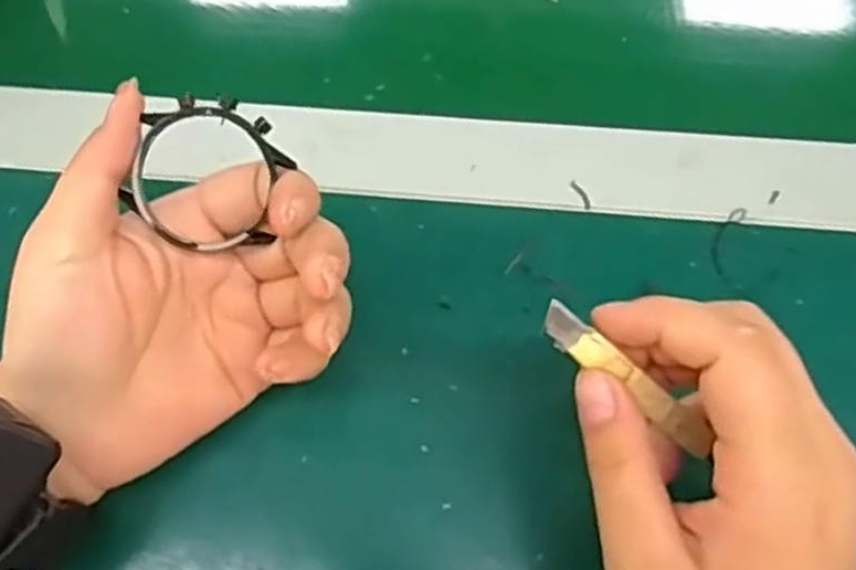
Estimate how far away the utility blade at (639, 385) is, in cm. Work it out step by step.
Opposite edges: (547, 309), (712, 446)
True span: about 6.5 cm
Span in pixels = sqrt((712 - 547)^2 + (446 - 309)^2) = 214 px
Focal length: about 840 px
Distance = focal length * true span / span in pixels = 840 * 6.5 / 214 = 25.5 cm
